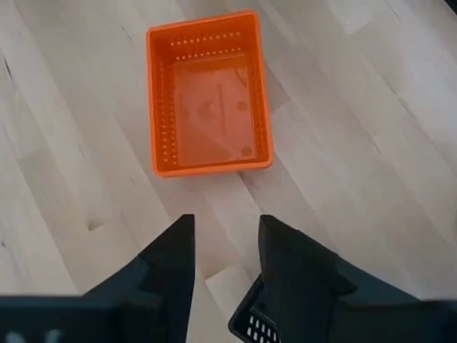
In the tool frame, the up-or-down offset from the tool line to the black basket at <250, 324> is 21cm down.
In the photo, the black basket at <250, 324> is found to the right of the gripper.
Distance from the claw tips to the orange basket at <209, 107> is estimated at 26cm.
